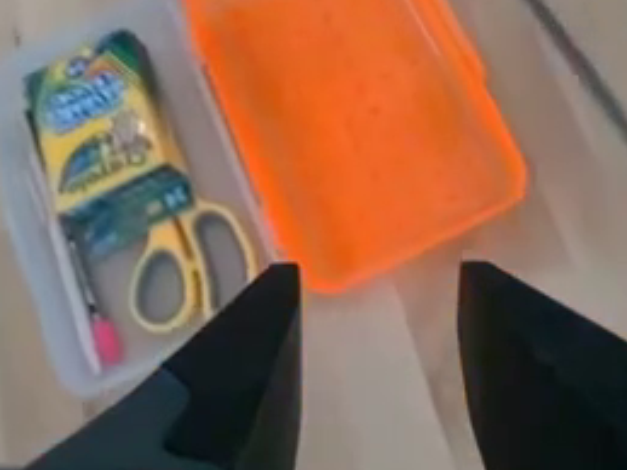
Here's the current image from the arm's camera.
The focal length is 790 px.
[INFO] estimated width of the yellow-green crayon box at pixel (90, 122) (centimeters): 7.5
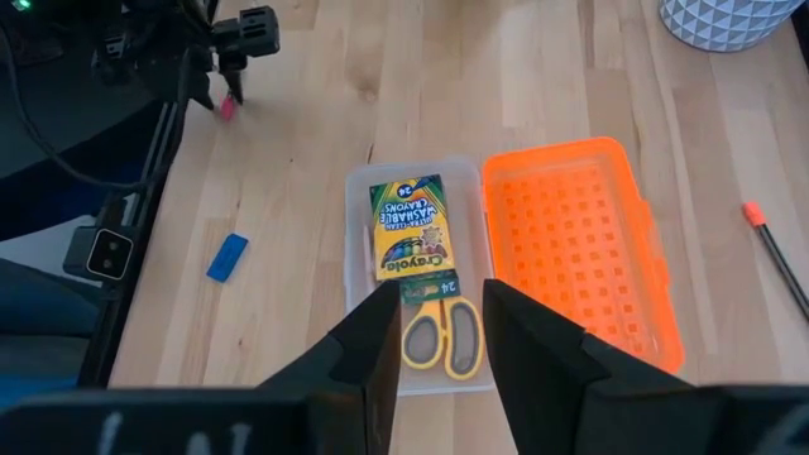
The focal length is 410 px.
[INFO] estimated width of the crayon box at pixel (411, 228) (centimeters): 6.9
